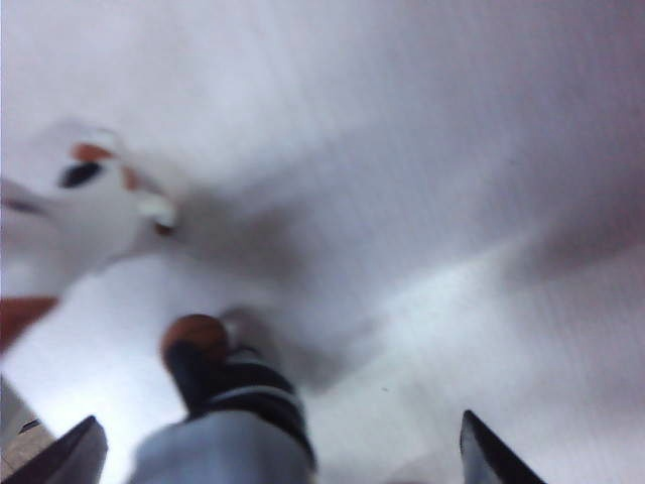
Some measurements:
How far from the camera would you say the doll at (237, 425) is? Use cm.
Depth: 7.6 cm.
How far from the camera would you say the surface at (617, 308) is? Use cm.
Depth: 13.1 cm.
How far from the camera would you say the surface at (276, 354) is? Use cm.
Depth: 12.4 cm.
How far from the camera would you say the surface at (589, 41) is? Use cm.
Depth: 11.0 cm.
